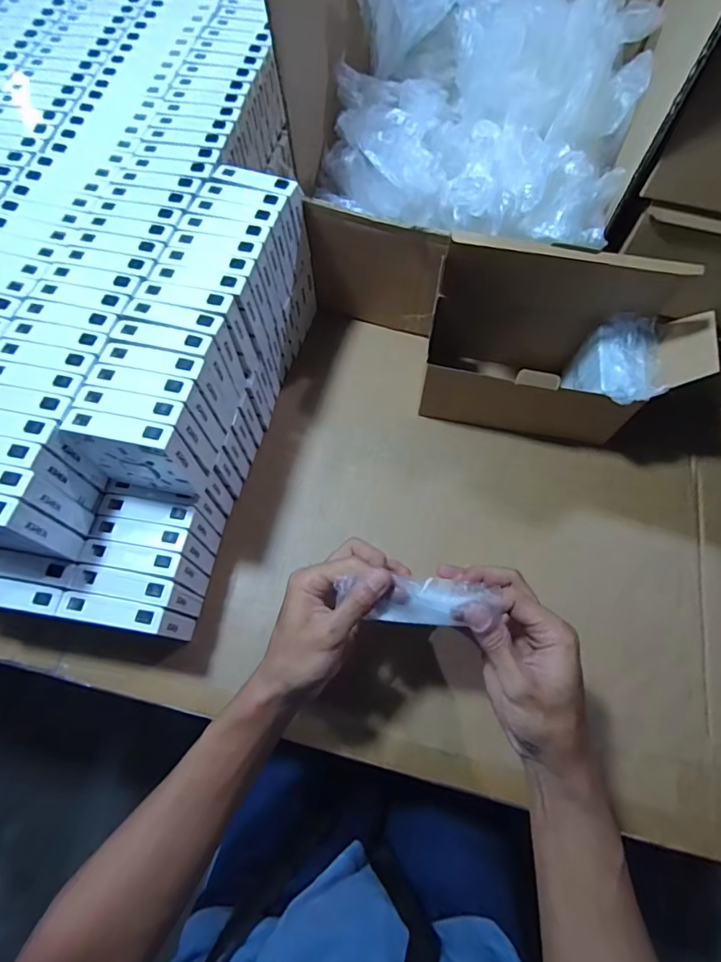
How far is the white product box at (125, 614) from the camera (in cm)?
42.4
